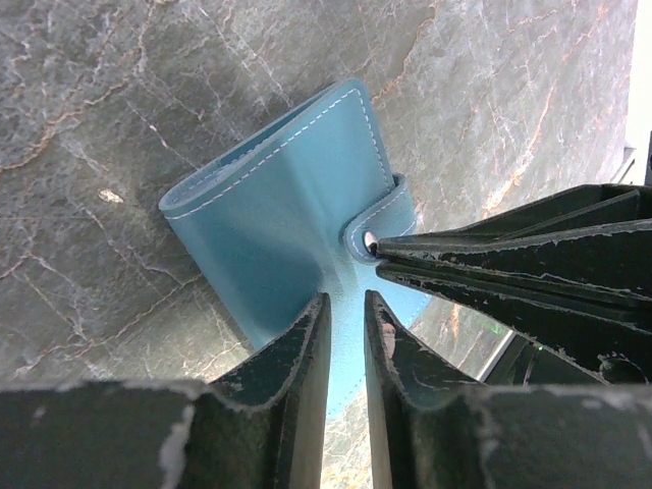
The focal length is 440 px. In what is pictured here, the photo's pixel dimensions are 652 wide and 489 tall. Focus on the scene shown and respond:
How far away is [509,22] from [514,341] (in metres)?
0.225

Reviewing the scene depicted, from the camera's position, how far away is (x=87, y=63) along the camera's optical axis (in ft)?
0.336

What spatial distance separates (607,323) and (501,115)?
178 mm

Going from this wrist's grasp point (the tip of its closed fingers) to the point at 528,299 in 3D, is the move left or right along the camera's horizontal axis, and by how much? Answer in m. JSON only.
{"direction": "right", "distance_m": 0.045}

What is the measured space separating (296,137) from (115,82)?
0.154 ft

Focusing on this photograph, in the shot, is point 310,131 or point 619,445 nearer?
point 619,445

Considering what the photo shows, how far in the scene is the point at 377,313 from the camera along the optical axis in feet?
0.381

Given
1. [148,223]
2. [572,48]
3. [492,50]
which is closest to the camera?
[148,223]

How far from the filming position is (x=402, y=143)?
0.188 metres

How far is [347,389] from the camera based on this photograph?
0.170m

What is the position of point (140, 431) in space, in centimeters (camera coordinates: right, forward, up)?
(-1.3, 3.2, -1.3)

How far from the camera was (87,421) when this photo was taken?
0.033m

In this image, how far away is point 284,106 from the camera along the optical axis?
0.142 meters

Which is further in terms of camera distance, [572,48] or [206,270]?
[572,48]

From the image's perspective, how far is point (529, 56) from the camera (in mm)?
253

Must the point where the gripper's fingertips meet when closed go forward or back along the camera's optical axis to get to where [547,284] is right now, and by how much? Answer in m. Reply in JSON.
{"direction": "back", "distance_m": 0.043}

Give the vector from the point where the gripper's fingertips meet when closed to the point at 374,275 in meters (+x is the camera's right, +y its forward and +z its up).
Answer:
(0.012, 0.014, 0.008)

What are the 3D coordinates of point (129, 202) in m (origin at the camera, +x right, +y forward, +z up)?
(-0.050, 0.116, 0.011)

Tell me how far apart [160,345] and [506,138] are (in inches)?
8.61

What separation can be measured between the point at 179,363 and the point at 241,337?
0.073 ft

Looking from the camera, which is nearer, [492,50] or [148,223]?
[148,223]

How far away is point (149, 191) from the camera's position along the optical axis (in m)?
0.119

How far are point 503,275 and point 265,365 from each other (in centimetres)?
6.7

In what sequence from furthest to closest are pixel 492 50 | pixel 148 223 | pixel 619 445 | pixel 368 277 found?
pixel 492 50, pixel 368 277, pixel 148 223, pixel 619 445

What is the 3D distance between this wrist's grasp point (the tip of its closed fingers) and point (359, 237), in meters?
0.022

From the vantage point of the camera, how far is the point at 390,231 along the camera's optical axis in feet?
0.528

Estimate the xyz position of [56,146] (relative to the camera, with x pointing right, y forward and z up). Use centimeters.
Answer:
(-6.1, 10.2, 2.2)
